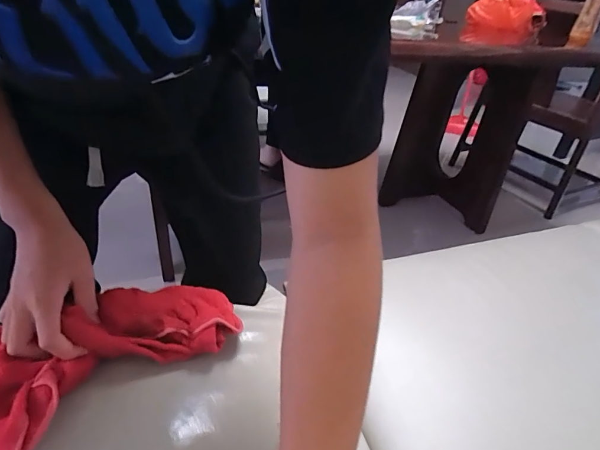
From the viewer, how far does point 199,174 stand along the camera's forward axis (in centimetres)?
46.4

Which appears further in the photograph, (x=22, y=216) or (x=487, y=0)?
(x=487, y=0)

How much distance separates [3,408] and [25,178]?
0.21 m

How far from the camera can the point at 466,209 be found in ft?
5.26

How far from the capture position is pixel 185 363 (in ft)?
1.37

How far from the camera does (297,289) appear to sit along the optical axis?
0.28m

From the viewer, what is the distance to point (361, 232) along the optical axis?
266 mm

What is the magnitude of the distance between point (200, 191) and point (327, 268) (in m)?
0.27

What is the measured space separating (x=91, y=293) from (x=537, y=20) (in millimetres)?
1683

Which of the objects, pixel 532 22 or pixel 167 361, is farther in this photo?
pixel 532 22

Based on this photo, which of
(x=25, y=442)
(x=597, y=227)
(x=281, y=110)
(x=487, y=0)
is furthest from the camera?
(x=487, y=0)

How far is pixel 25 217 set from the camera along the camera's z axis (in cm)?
36.6

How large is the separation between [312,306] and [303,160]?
0.332ft

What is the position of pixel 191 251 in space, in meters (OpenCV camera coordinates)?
(-0.156, 0.038, 0.540)

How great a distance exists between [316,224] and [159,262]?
0.95 meters

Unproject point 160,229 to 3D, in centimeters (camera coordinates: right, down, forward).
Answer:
(-39.5, 1.4, 105.7)

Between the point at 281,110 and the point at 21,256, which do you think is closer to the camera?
the point at 281,110

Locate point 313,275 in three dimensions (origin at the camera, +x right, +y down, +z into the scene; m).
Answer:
(0.009, 0.036, 0.267)

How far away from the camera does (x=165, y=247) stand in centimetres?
108.9

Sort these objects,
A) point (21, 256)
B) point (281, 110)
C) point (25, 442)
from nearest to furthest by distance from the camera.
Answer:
point (281, 110) < point (25, 442) < point (21, 256)

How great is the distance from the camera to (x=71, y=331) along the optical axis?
0.36 m

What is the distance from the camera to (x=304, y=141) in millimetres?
250

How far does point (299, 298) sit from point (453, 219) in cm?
152.3
